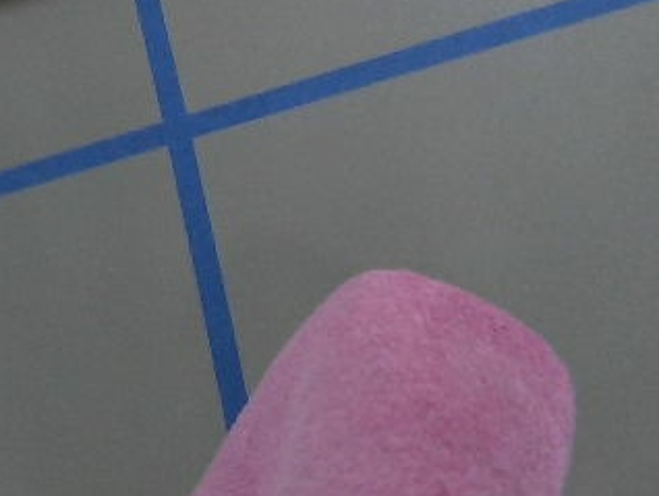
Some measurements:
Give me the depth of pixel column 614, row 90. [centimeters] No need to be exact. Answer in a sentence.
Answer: Pixel column 614, row 90 lies at roughly 35 centimeters from the camera.
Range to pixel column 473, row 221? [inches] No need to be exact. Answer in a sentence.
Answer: From the lens, pixel column 473, row 221 is about 14 inches away.
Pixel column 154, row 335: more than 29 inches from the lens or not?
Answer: No
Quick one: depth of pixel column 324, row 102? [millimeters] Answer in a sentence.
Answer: The depth of pixel column 324, row 102 is 362 millimeters.
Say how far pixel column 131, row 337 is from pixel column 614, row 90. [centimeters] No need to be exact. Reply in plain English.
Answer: Straight-line distance, pixel column 131, row 337 to pixel column 614, row 90: 20 centimeters.
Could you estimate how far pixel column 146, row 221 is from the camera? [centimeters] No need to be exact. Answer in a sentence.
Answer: Pixel column 146, row 221 is at a depth of 36 centimeters.
